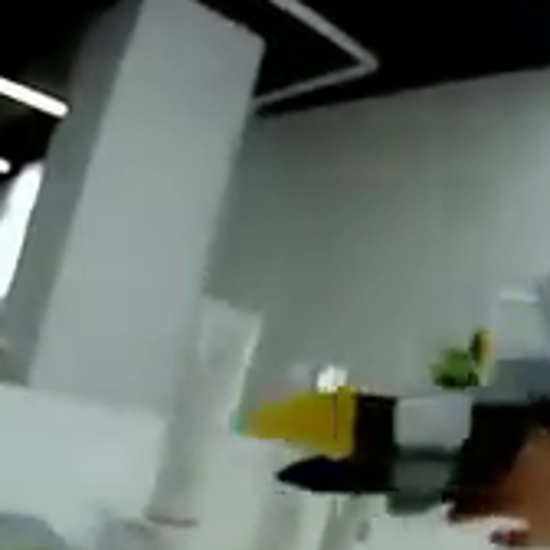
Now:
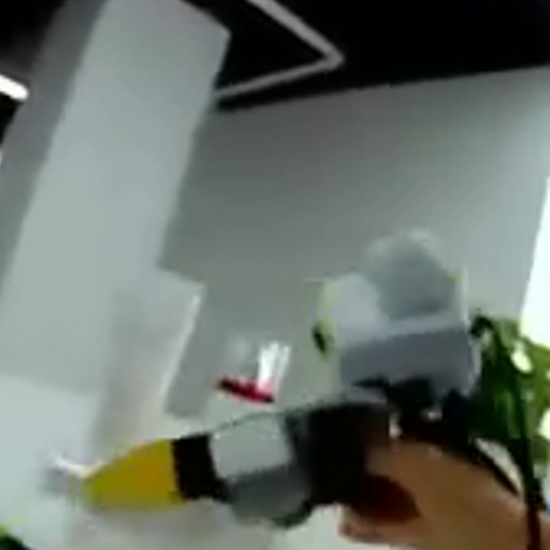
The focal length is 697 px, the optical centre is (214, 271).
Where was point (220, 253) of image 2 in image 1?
[268, 261]
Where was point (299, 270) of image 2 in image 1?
[348, 276]
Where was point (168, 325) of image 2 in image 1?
[233, 357]
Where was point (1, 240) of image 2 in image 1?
[47, 256]
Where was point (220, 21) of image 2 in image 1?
[255, 30]
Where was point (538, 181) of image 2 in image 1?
out of view
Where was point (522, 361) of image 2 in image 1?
out of view
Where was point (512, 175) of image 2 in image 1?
out of view
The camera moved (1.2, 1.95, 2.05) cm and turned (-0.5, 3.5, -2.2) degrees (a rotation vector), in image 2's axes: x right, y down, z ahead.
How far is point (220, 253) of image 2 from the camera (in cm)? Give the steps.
In image 1: (268, 261)
Lens distortion: small
Without the rotation = (268, 261) rotated by (0.5, -3.5, 2.2) degrees = (226, 256)
Shift in x = 226 - 220 = 6 px, too small to triangulate
Estimated depth ~ 408.2 cm
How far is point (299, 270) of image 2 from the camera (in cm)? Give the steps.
In image 1: (348, 276)
Lens distortion: small
Without the rotation = (348, 276) rotated by (0.5, -3.5, 2.2) degrees = (304, 274)
Shift in x = 304 - 299 = 5 px, too small to triangulate
Estimated depth ~ 358.4 cm
